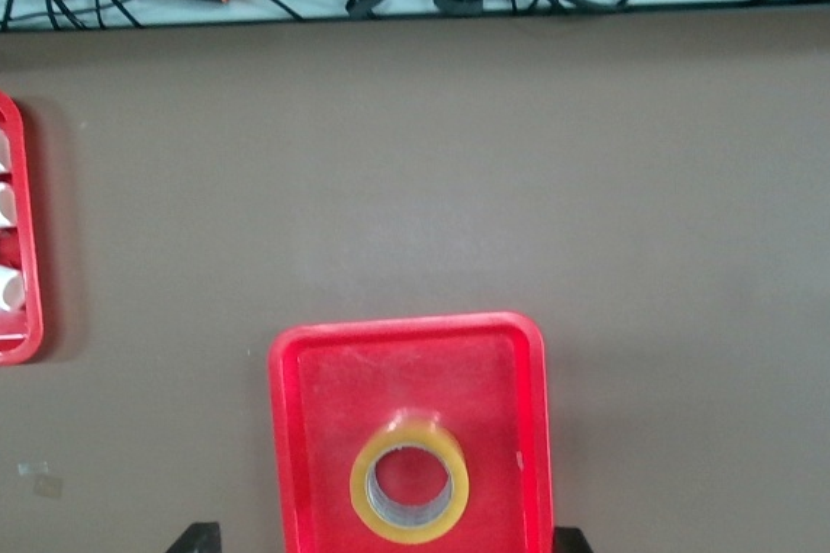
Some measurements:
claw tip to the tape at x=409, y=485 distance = 43 centimeters
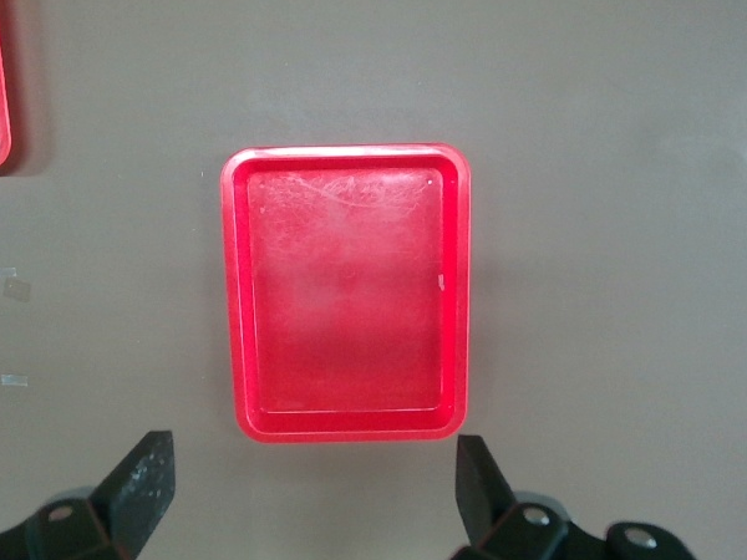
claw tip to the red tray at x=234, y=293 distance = 39 centimeters
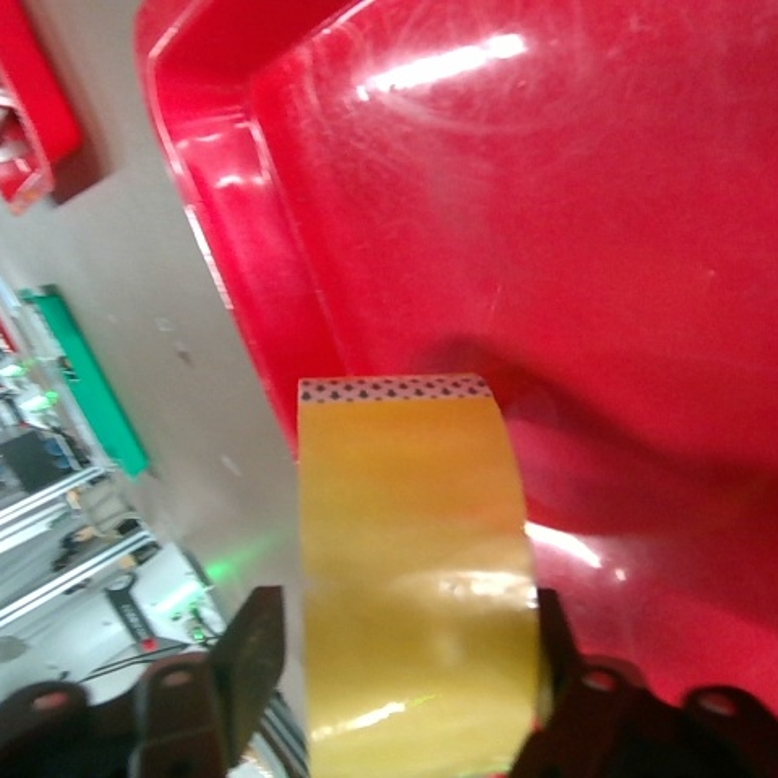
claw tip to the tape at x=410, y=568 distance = 4 centimeters
